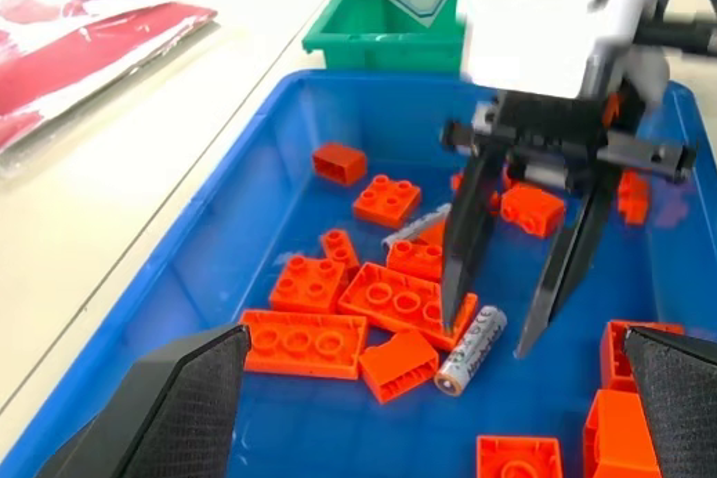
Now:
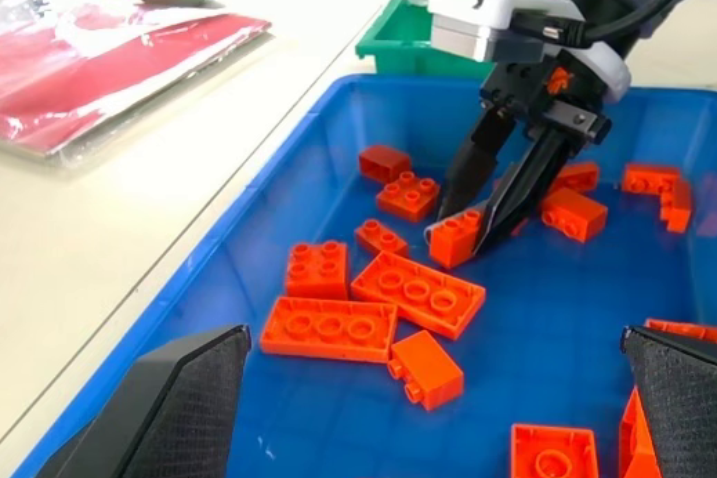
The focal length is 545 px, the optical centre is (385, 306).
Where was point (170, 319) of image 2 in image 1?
[116, 350]
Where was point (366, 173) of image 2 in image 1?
[321, 173]
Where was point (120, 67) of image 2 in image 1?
[57, 64]
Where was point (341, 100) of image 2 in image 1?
[291, 98]
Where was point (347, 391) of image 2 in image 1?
[309, 408]
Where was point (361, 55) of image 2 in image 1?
[308, 50]
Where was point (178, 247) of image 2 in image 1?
[128, 260]
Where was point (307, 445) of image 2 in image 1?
[269, 468]
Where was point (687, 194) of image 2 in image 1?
[643, 184]
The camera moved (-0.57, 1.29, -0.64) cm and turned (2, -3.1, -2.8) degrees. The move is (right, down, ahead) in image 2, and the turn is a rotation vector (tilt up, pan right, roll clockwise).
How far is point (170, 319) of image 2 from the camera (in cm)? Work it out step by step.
In image 1: (116, 350)
Lens distortion: small
Corrected for the turn = (116, 350) rotated by (-2, 3.1, 2.8) degrees = (149, 356)
Shift in y = 356 - 319 = 37 px
Pixels from centre = 356 - 306 = 50 px
Depth = (focal length * move down - pixels from centre * move ahead) / shift = (545 * 1.29 - 50 * (-0.64)) / 37 = (703.05 - (-32)) / 37 = 735.05 / 37 = 19.9 cm
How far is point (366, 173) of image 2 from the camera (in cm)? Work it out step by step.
In image 1: (321, 173)
Lens distortion: small
Corrected for the turn = (321, 173) rotated by (-2, 3.1, 2.8) degrees = (357, 191)
Shift in y = 191 - 173 = 18 px
Pixels from centre = 191 - 306 = -115 px
Depth = (focal length * move down - pixels from centre * move ahead) / shift = (545 * 1.29 - (-115) * (-0.64)) / 18 = (703.05 - 73.6) / 18 = 629.45 / 18 = 35.0 cm
